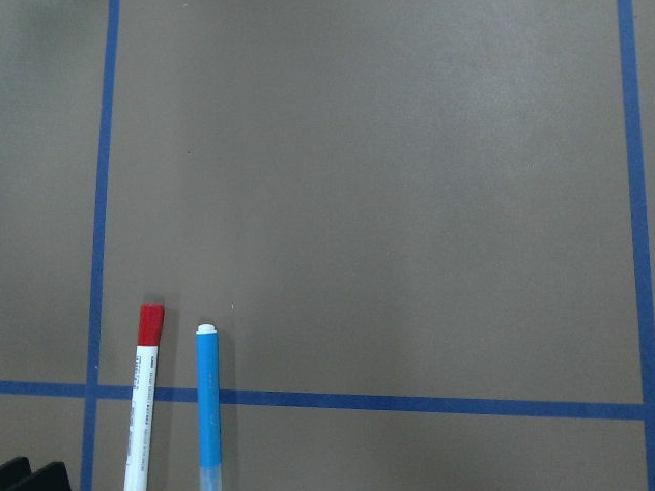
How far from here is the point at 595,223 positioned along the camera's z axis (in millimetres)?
323

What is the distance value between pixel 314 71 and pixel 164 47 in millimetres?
131

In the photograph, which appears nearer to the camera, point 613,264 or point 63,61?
point 613,264

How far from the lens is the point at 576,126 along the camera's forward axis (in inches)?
13.11

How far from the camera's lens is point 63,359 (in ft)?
1.225

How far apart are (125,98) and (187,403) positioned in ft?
0.818

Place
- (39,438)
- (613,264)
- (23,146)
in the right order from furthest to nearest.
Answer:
(23,146), (39,438), (613,264)

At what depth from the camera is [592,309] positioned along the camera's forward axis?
317 mm

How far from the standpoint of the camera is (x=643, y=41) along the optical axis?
1.091 feet

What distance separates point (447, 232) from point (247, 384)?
0.594ft

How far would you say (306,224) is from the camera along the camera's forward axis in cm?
35.6

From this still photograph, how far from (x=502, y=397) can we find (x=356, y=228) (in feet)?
0.498

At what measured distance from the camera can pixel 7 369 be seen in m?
0.380

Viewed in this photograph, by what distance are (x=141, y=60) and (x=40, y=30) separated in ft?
0.343

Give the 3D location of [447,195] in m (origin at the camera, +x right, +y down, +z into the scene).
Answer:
(0.086, -0.036, 0.342)

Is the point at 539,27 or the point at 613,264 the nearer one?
the point at 613,264

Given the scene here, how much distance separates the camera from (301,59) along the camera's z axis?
373 mm

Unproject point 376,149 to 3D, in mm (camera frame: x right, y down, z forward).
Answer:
(36, -71, 354)

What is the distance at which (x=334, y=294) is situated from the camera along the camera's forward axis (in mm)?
346

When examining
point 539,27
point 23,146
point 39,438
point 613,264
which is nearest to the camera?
point 613,264

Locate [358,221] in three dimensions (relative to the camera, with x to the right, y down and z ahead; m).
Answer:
(0.022, -0.018, 0.350)

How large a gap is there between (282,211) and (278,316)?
0.078 meters

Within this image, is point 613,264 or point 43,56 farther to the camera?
point 43,56
